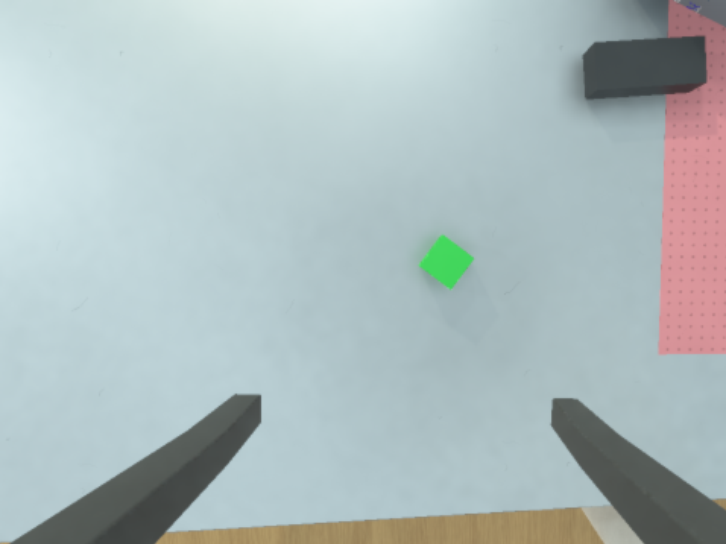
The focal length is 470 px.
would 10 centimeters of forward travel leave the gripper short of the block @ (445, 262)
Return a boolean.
true
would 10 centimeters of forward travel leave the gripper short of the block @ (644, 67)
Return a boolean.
true
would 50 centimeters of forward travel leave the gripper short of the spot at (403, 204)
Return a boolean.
false
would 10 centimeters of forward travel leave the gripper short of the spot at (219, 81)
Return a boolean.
true
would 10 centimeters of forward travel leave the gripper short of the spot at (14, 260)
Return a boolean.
true
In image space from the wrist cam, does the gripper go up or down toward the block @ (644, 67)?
up
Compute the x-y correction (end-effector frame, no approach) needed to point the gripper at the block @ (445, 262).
right: 2.7 centimeters / up: 3.5 centimeters
